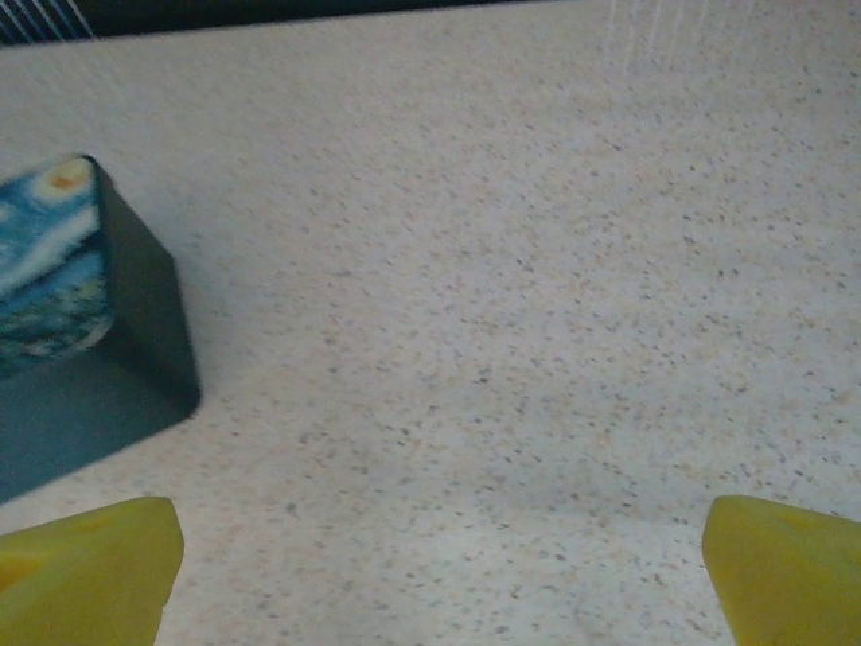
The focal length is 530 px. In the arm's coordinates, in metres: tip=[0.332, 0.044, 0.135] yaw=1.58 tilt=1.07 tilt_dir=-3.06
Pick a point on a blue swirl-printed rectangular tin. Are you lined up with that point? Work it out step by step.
Blue swirl-printed rectangular tin: at (54, 283)
Where the gripper would land if lowered vertically: (482, 612)
Offset right in the image: about -0.166 m
Offset up in the image: about 0.114 m
Image right, in the arm's axes = (cos(yaw), sin(yaw)) = (cos(1.58), sin(1.58)) = (-0.009, 1.000)
Image up, in the arm's axes = (-sin(yaw), cos(yaw)) = (-1.000, -0.009)
Move = offset right * image right + offset up * image up = -0.166 * (-0.009, 1.000) + 0.114 * (-1.000, -0.009) = (-0.113, -0.167) m
New position = tip + move = (0.332, 0.044) + (-0.113, -0.167) = (0.219, -0.123) m
Distance to move = sqrt((-0.113)^2 + (-0.167)^2) = 0.202 m
Lined up (within 0.02 m)? 0.202 >= 0.02, so no
